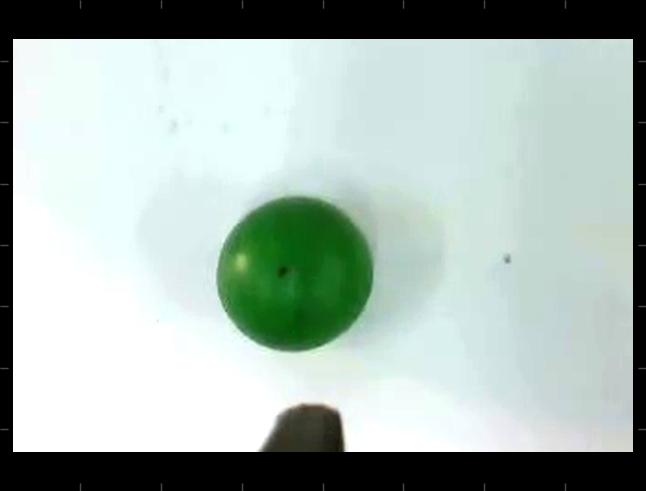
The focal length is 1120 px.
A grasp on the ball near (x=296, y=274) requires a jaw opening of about 1.8 in.
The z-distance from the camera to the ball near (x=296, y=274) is 12.2 in.
